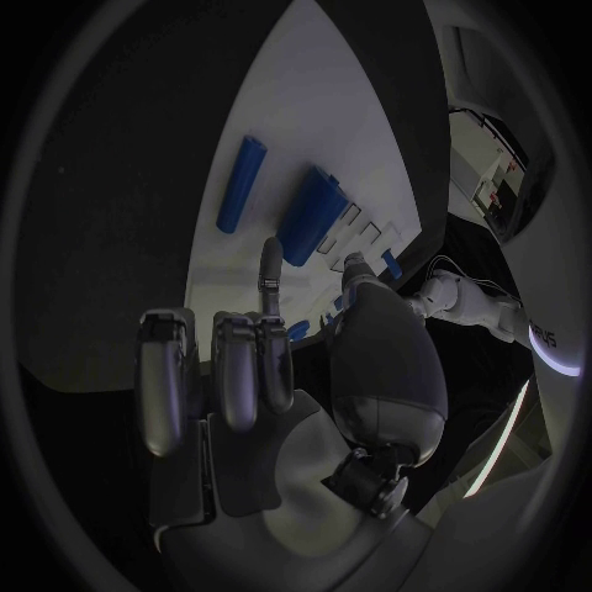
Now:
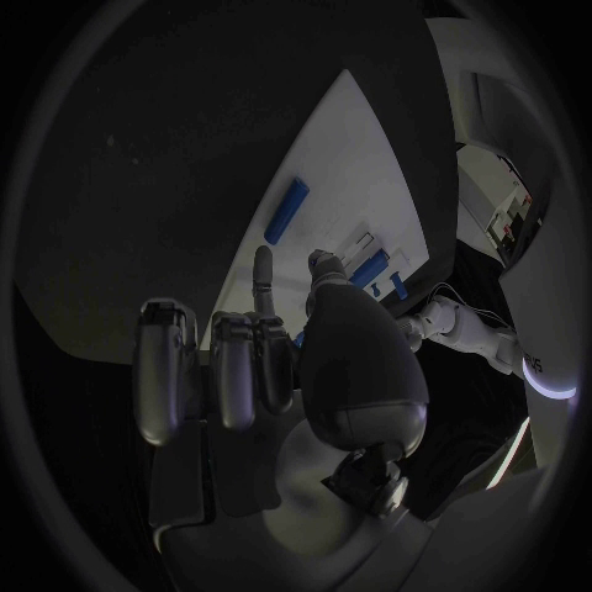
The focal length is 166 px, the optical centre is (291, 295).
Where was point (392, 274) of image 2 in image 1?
[384, 251]
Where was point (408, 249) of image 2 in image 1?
[400, 222]
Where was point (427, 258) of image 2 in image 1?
[419, 231]
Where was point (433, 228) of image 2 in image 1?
[426, 196]
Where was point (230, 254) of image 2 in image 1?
[185, 254]
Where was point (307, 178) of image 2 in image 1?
[266, 136]
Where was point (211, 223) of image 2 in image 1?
[154, 220]
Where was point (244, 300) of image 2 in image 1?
[215, 304]
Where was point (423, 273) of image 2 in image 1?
[415, 247]
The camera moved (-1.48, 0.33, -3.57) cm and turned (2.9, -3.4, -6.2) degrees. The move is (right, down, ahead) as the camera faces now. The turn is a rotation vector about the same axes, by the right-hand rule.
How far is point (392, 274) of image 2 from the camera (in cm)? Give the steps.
Match in image 1: (384, 251)
Lens distortion: too large to triangulate
Estimated depth ≈ 29.0 cm
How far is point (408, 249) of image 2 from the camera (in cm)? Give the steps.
Match in image 1: (400, 222)
Lens distortion: too large to triangulate
Estimated depth ≈ 25.4 cm
